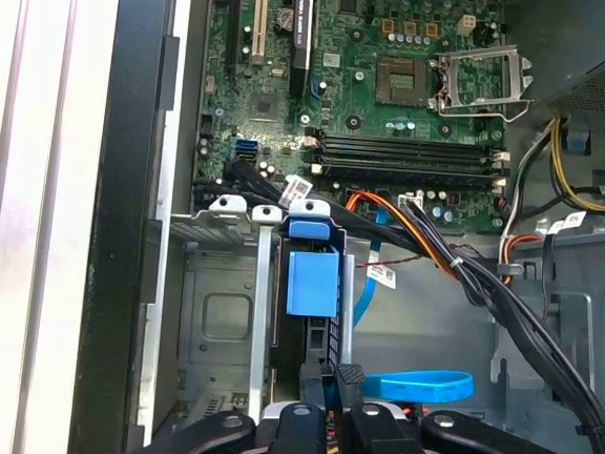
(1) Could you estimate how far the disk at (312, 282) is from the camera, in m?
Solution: 0.173m
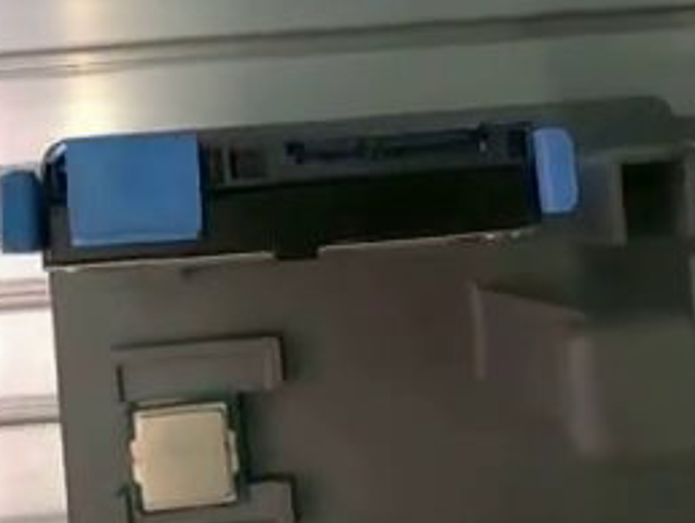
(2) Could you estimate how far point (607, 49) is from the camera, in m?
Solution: 0.377m
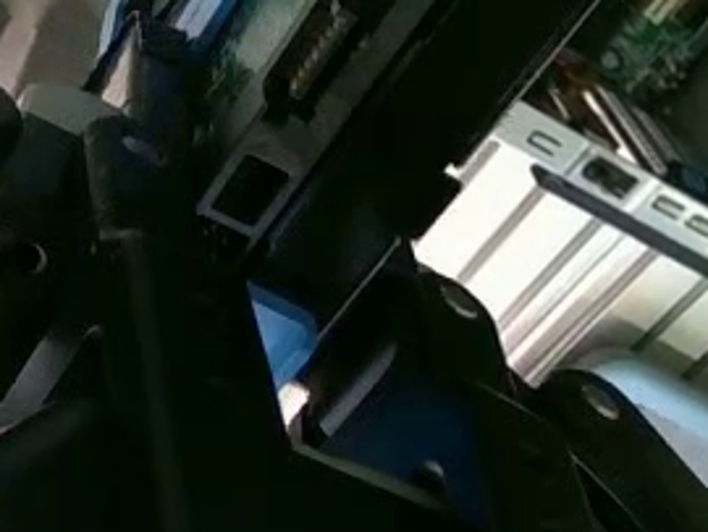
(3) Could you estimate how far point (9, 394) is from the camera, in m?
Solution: 0.106m
